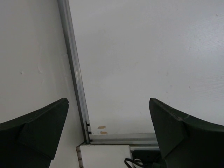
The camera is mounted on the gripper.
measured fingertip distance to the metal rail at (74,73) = 42 centimetres.
